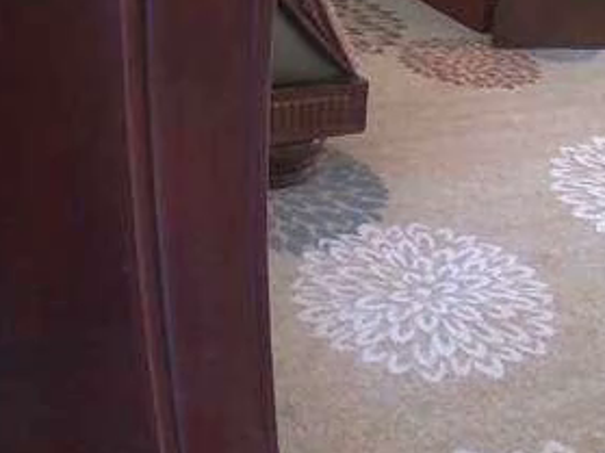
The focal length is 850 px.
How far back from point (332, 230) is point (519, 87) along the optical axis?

49.1 centimeters

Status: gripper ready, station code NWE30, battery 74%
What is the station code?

NWE30

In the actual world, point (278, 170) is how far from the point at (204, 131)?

86.5 centimeters

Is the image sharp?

No, it looks somewhat soft and low in resolution.

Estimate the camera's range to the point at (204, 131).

39.9 centimeters

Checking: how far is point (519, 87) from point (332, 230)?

67.6 centimeters

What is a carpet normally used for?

Covering a floor

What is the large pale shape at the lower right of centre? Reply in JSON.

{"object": "white flower pattern on the carpet"}

